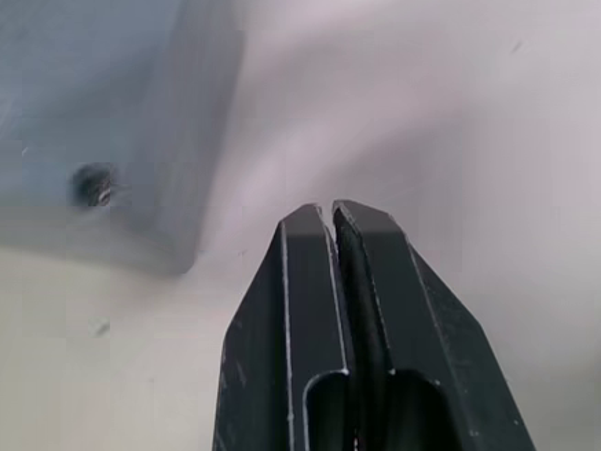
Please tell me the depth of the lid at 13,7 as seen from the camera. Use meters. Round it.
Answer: 0.10 m
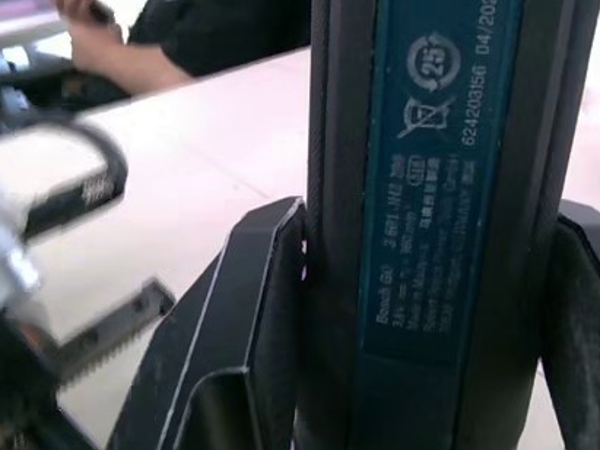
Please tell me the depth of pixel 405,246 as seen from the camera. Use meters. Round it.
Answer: 0.07 m
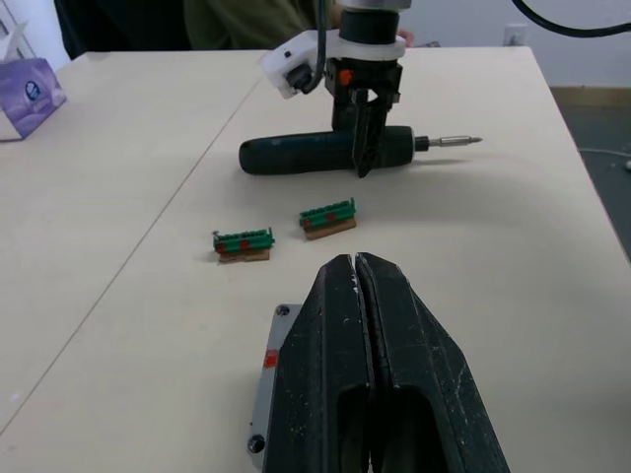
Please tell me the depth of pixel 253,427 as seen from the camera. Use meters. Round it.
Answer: 0.15 m
